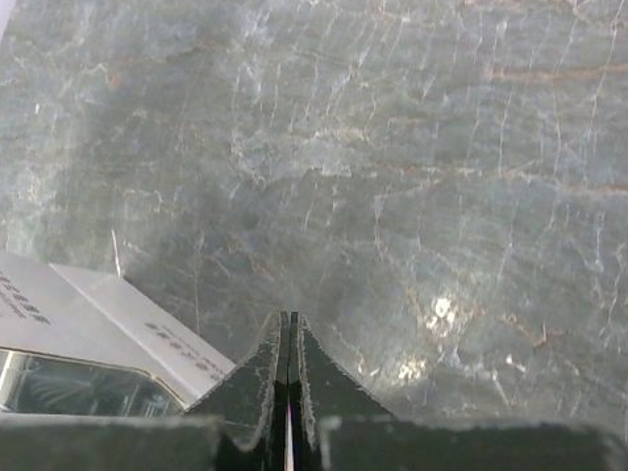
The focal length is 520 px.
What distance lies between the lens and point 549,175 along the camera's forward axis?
0.755ft

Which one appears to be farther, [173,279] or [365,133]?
[173,279]

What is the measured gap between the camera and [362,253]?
27.4 cm

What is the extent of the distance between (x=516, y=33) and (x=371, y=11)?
0.285 feet

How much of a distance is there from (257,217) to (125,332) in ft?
0.337

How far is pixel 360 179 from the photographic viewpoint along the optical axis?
284 millimetres

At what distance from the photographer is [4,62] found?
57.2 cm

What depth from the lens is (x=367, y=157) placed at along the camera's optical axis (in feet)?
0.931

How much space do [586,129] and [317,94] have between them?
14.8cm

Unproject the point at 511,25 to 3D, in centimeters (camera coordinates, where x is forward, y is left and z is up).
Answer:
(25.3, -9.5, 10.1)

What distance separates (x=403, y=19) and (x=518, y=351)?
0.185m

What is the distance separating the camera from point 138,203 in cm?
38.8

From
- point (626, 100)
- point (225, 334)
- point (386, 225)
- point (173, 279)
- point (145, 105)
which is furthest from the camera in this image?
point (145, 105)

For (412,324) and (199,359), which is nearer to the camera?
(412,324)

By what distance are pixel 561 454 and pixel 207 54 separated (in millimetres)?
383

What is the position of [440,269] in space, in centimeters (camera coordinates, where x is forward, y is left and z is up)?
(24.9, -6.1, -1.6)

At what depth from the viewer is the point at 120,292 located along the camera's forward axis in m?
0.345

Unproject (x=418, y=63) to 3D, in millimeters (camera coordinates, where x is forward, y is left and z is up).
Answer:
(277, -55, 91)

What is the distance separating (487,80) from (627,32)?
58 millimetres

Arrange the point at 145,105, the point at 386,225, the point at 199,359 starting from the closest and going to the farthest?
the point at 386,225, the point at 199,359, the point at 145,105

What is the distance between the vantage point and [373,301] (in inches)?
10.45

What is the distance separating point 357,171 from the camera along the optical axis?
28.5 centimetres

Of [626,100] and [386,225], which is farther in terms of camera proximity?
[386,225]
